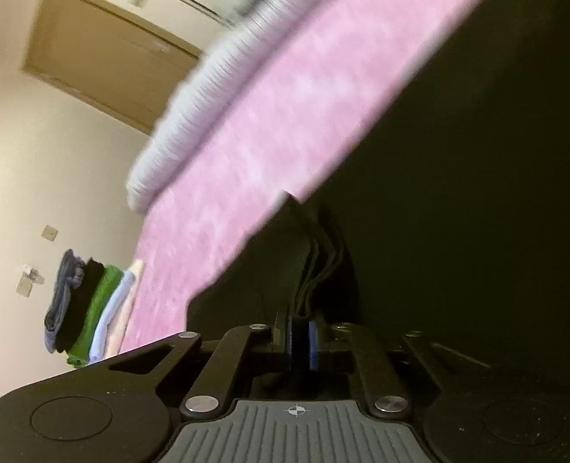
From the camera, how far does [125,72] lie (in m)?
1.931

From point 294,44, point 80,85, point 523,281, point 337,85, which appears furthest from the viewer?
point 80,85

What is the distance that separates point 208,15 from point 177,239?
172.3cm

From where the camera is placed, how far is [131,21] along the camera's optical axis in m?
1.651

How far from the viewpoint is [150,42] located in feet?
5.834

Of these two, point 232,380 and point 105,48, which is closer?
point 232,380

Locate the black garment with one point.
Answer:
(490,192)

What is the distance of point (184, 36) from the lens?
70.05 inches

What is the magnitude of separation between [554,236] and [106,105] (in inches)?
106.86

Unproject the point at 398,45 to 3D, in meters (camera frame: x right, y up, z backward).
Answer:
(0.123, 0.205, -0.298)

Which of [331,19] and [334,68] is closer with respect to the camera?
[334,68]

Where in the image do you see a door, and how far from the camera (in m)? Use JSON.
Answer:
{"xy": [103, 59], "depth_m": 1.840}

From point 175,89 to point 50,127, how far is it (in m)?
1.009

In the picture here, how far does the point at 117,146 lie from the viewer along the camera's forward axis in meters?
2.134

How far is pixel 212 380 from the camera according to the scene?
6.3 cm

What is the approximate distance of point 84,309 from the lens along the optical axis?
70.2 centimetres

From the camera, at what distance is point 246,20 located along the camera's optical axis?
2.095 feet

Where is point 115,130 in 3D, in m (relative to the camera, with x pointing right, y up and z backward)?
(-1.309, 0.775, -2.169)

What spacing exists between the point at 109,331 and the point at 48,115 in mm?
2087
